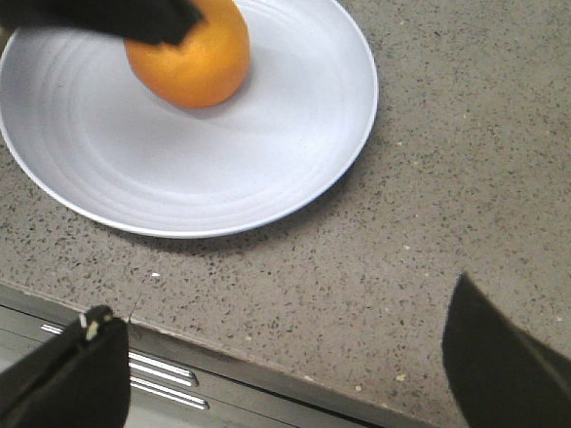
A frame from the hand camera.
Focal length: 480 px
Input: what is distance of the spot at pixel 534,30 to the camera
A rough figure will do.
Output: I'd estimate 0.37 meters.
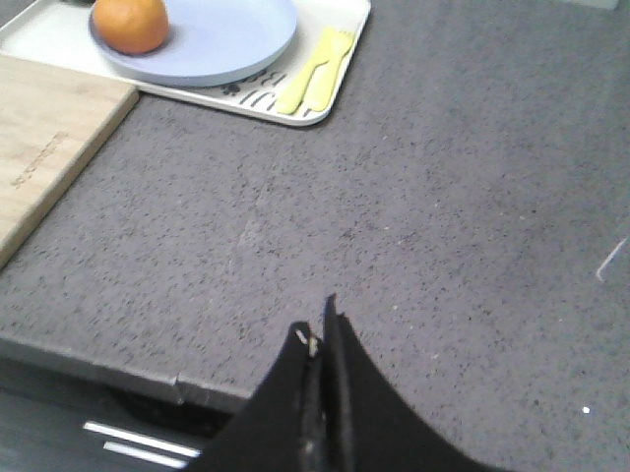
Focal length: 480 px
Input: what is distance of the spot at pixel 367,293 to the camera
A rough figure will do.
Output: I'd estimate 0.36 meters.
